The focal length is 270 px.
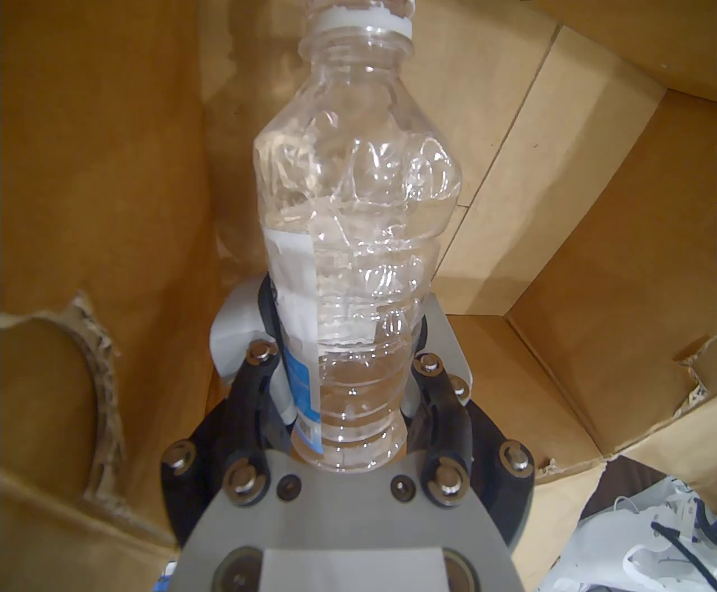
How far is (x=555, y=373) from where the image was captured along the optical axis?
0.809ft

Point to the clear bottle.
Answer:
[353, 197]

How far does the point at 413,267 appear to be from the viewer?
8.1 cm

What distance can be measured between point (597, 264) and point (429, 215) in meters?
0.239

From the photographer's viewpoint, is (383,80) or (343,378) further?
(343,378)

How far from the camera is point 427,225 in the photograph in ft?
0.249

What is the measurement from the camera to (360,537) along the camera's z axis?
5.5 cm

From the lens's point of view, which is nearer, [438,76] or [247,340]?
[247,340]

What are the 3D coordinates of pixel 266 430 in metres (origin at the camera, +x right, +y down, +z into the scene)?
(-0.023, 0.037, 0.075)

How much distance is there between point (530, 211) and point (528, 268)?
66 millimetres

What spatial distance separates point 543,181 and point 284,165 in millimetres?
221

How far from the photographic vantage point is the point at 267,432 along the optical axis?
7.5cm

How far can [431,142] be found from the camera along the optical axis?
0.222 ft

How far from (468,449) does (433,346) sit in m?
0.037

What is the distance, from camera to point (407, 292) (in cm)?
8.4

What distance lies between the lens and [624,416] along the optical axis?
19.1 cm

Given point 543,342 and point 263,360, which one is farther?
point 543,342

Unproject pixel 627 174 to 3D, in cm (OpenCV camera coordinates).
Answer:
(22.5, -10.1, 19.7)
